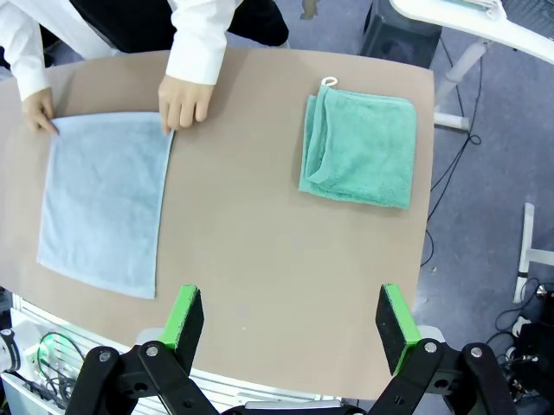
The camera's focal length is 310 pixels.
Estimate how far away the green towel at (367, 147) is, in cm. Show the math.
Real span ≈ 17.7 cm
Opposite edges: (304, 139), (414, 154)
Apparent span = √((414 - 304)² + (154 - 139)²) = 111 px
Distance = focal length × real span / apparent span = 310 × 17.7 / 111 = 49.4 cm
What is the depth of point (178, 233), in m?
0.530
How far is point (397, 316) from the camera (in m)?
0.109
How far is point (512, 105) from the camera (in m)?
1.274
